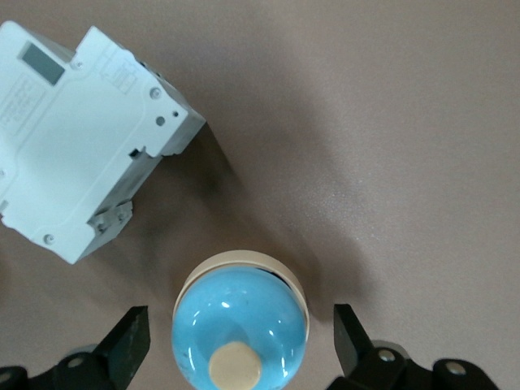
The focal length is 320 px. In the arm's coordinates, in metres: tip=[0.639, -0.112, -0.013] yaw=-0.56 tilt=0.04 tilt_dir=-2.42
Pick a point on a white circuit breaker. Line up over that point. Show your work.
White circuit breaker: at (91, 119)
Where the gripper would land: (241, 310)
Offset right in the picture: about -0.047 m
Offset up in the picture: about 0.094 m
Picture right, in the arm's axes = (cos(yaw), sin(yaw)) = (cos(-0.56), sin(-0.56)) = (0.847, -0.531)
Picture up, in the arm's axes = (-sin(yaw), cos(yaw)) = (0.531, 0.847)
Move = offset right * picture right + offset up * picture up = -0.047 * (0.847, -0.531) + 0.094 * (0.531, 0.847) = (0.010, 0.105) m
Goal = tip + move = (0.639, -0.112) + (0.010, 0.105) = (0.649, -0.007) m
Length of the move = sqrt(0.010^2 + 0.105^2) = 0.105 m
Lined up before moving (within 0.02 m)? 0.105 >= 0.02, so no
